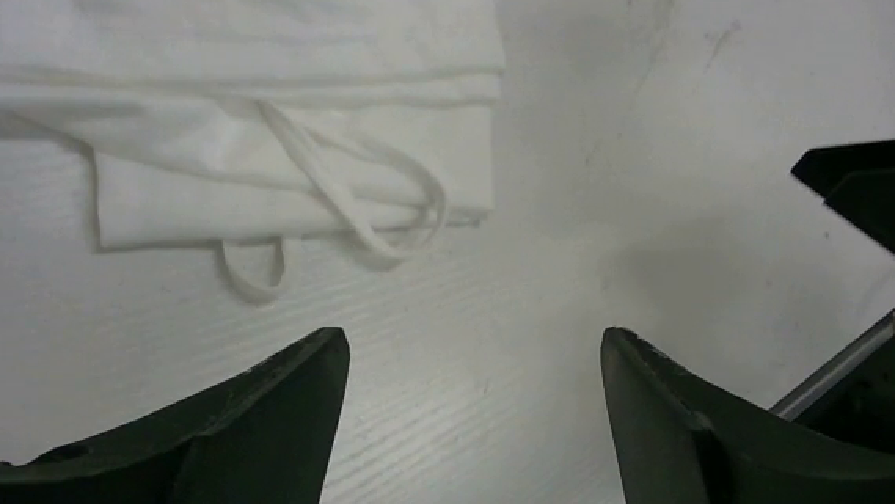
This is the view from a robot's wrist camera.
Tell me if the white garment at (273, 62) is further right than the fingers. No
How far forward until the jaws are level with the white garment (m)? 0.091
